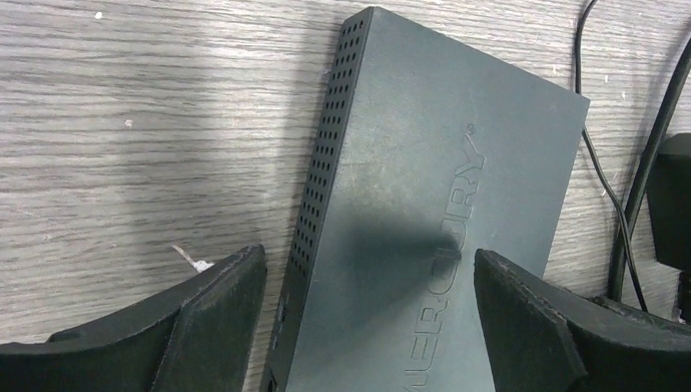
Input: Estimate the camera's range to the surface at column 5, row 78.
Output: approximately 12.1 cm
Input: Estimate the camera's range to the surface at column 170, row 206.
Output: approximately 14.1 cm
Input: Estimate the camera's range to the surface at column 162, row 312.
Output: approximately 8.9 cm
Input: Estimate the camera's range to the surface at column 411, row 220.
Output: approximately 14.4 cm
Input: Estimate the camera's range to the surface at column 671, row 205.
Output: approximately 21.2 cm
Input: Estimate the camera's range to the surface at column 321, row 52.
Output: approximately 15.0 cm
